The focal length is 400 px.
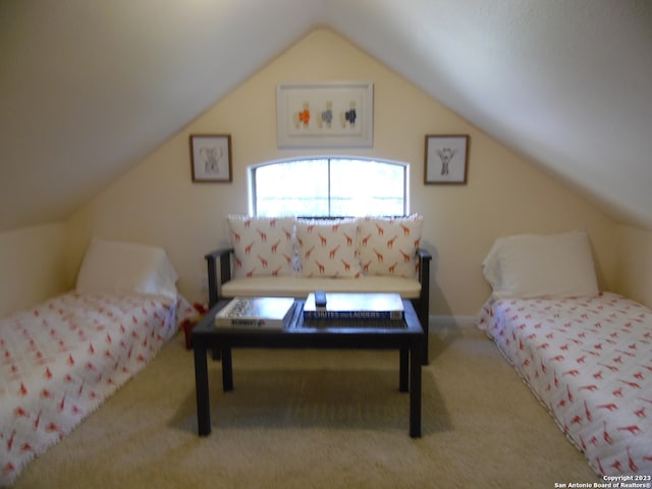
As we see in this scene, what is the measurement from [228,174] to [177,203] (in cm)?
46

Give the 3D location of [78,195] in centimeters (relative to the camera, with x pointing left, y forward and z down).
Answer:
(176, 288, -35)

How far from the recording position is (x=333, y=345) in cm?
173

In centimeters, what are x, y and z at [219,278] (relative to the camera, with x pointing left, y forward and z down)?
(77, 292, 25)

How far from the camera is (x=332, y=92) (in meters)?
2.96

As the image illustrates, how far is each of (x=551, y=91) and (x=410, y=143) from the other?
133 cm

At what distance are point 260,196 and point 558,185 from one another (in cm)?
224

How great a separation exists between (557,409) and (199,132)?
2.84 metres

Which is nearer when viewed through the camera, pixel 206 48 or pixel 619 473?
pixel 619 473

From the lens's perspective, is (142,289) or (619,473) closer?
(619,473)

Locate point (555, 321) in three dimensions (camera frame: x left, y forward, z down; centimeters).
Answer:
(-129, 227, 43)

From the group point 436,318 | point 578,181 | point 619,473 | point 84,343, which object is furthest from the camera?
point 436,318

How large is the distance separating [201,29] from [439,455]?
7.38 ft

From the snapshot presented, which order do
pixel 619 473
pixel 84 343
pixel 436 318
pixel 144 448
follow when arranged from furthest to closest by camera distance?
pixel 436 318
pixel 84 343
pixel 144 448
pixel 619 473

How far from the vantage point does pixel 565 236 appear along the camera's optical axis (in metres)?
2.85

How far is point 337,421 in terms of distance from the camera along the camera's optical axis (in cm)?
189

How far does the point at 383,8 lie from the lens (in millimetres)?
2023

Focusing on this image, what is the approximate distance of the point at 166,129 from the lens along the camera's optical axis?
2.85 metres

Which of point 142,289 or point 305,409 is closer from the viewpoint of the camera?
point 305,409

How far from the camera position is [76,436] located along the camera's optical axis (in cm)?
177

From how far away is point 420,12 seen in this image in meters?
1.81

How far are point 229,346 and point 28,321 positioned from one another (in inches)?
55.0

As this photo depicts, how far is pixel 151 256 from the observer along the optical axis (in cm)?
294
